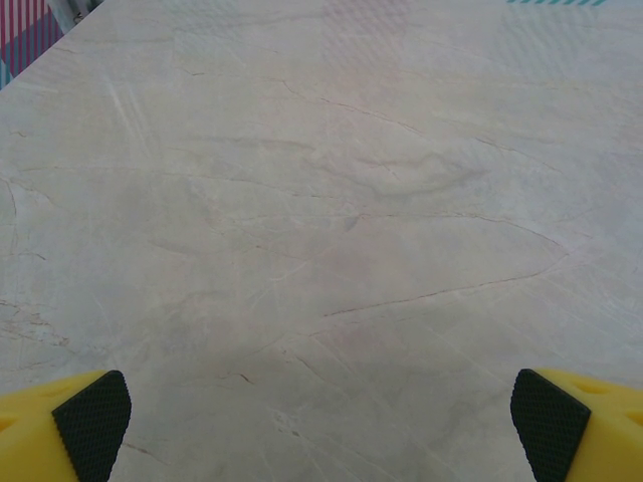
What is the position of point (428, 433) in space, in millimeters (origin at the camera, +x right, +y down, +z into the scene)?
(39, 67, 137)

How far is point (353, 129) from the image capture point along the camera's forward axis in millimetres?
244

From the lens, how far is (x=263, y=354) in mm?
155

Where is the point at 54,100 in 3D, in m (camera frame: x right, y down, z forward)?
(-0.180, -0.098, 0.269)

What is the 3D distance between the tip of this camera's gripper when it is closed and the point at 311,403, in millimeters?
56

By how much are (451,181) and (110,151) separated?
0.653 ft

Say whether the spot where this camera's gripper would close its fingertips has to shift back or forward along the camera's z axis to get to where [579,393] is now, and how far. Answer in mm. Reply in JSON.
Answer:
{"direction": "back", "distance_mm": 18}

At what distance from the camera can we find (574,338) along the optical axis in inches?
6.19

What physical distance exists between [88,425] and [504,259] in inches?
6.74

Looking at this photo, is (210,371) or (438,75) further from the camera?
(438,75)

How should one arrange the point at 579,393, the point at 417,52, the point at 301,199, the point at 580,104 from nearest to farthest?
the point at 579,393, the point at 301,199, the point at 580,104, the point at 417,52

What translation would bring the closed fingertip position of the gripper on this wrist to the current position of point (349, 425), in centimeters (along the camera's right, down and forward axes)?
(1.1, 3.0, 4.6)

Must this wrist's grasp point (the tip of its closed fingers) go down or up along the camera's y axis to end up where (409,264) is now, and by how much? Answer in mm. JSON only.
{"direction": "up", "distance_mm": 25}

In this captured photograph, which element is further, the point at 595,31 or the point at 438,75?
the point at 595,31

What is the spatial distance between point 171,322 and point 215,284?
0.080 feet

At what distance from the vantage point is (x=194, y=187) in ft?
0.70

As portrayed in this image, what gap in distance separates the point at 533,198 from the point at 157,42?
0.994ft

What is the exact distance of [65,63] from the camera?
0.986ft

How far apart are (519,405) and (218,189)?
17.1 cm

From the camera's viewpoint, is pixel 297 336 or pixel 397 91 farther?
pixel 397 91

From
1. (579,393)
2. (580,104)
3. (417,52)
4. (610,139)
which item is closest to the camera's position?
(579,393)

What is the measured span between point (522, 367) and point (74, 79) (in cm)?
33.4

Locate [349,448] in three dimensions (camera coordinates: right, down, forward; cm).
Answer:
(1.1, 7.1, 13.4)

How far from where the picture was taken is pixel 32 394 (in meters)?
0.08

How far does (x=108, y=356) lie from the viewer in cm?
15.5

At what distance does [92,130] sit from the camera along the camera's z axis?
0.814 feet

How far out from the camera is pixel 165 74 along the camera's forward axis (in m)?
0.29
